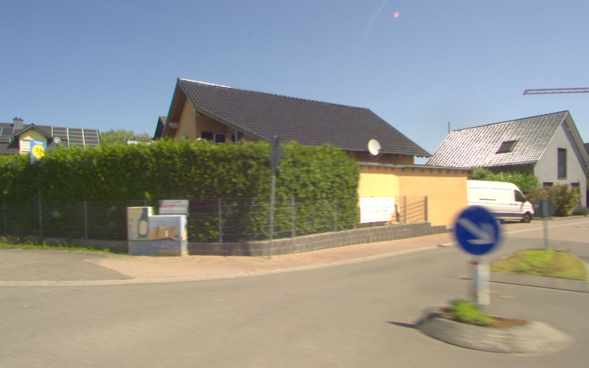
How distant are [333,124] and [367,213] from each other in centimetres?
1026

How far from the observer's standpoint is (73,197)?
12.8 m

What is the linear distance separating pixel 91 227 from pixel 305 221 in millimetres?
7167

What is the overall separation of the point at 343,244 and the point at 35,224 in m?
11.5

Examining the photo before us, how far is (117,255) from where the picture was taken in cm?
1120

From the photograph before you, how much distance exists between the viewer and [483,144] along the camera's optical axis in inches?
1472

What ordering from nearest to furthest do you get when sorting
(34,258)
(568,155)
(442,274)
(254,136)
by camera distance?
(442,274)
(34,258)
(254,136)
(568,155)

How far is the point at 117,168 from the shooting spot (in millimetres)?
12019

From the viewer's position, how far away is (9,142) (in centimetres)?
4208

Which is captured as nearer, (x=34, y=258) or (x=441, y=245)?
(x=34, y=258)

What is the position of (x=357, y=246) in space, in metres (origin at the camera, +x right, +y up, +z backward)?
(2.42, -2.30, -14.49)

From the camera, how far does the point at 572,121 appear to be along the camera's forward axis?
34.6m

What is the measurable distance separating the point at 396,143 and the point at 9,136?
43.3 metres

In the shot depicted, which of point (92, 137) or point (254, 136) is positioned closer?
point (254, 136)

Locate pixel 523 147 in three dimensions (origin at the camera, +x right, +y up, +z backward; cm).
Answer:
(1969, 300, -3331)

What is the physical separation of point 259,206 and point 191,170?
229cm

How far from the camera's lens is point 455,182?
2020 centimetres

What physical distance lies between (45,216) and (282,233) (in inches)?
353

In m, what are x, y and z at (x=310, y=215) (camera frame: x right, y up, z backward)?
(0.53, -1.03, -12.83)

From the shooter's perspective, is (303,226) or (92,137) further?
(92,137)

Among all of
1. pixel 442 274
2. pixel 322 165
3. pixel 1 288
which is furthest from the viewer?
pixel 322 165

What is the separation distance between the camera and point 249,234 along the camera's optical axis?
1114cm

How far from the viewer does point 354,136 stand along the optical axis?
941 inches
